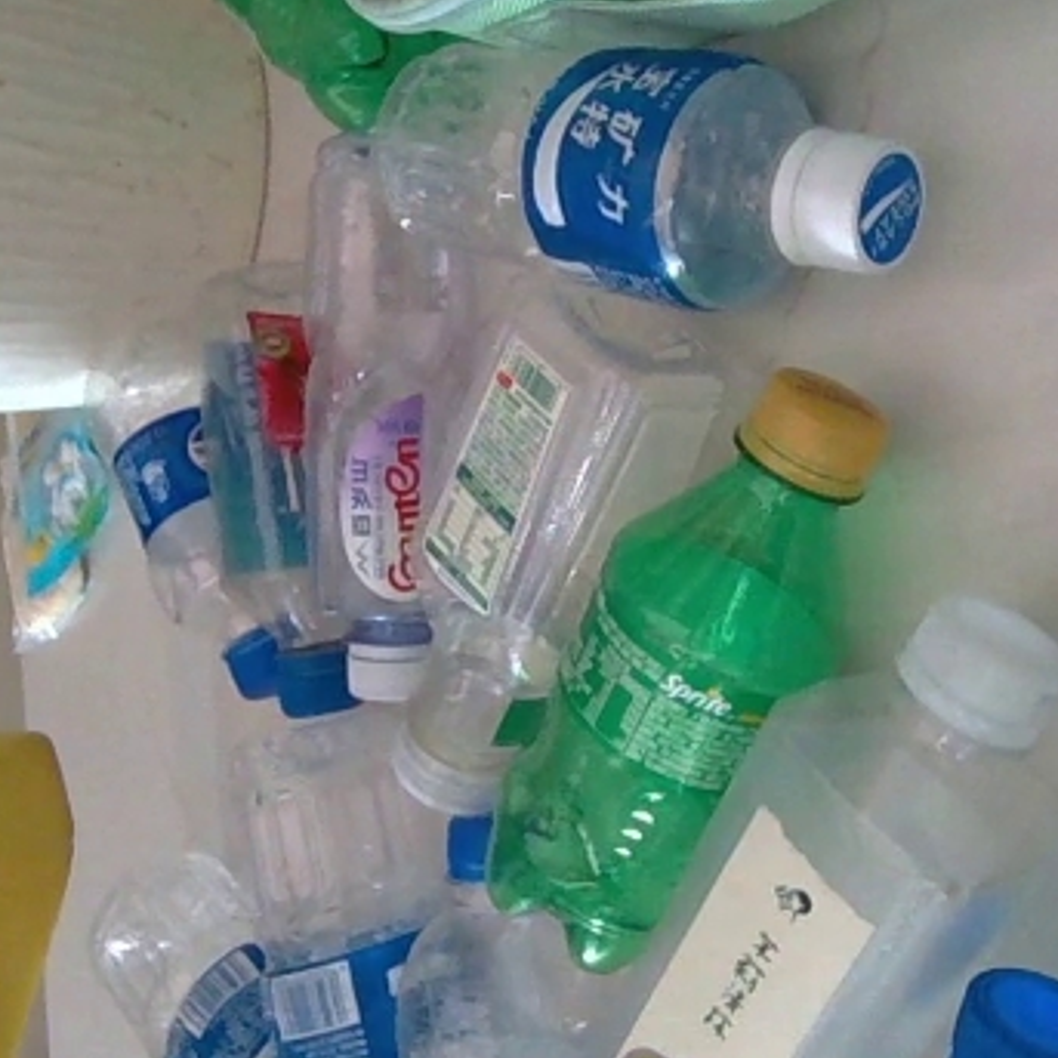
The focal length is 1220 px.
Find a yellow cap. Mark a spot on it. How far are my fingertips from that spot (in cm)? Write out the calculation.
Where the fingertips would meet: pixel (582, 797), depth ≈ 9.4 cm
Yellow cap: pixel (806, 433), depth ≈ 26.5 cm
Ahead = object depth - fingertip depth = 26.5 - 9.4 = 17.1 cm
Right of the fingertips ≈ 5.1 cm
Down from the fingertips ≈ -1.9 cm
Total distance = √(ahead² + right² + down²) = √(17.1² + 5.1² + (-1.9)²) = 17.9 cm
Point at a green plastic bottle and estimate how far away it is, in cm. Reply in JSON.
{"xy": [717, 609], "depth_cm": 27.0}
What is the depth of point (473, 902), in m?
0.359
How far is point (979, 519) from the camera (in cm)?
28.2
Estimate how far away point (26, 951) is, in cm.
9.0
